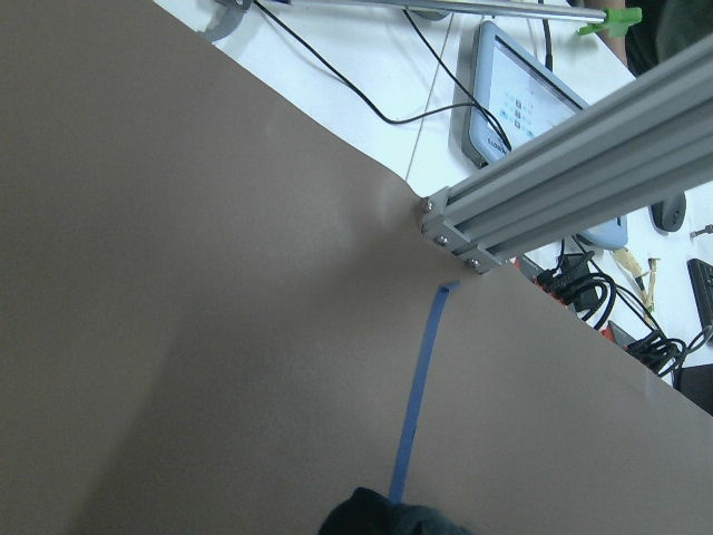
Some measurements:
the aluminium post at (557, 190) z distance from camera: 0.30 metres.
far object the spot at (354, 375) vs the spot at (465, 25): The spot at (465, 25).
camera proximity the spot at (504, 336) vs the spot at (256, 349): The spot at (256, 349).
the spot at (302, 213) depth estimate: 0.32 metres.
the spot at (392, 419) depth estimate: 0.32 metres.
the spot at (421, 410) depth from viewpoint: 0.33 metres.
